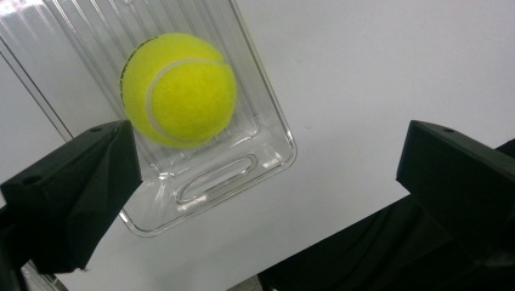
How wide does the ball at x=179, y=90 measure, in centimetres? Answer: The ball at x=179, y=90 is approximately 5.9 centimetres in width.
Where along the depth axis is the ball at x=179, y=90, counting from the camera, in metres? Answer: From the viewpoint of this photo, the ball at x=179, y=90 is 0.127 metres away.
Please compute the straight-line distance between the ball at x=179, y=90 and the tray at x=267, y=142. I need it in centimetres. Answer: The ball at x=179, y=90 and the tray at x=267, y=142 are 10.6 centimetres apart.
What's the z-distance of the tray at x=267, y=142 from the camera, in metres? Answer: The camera is separated from the tray at x=267, y=142 by 0.219 metres.
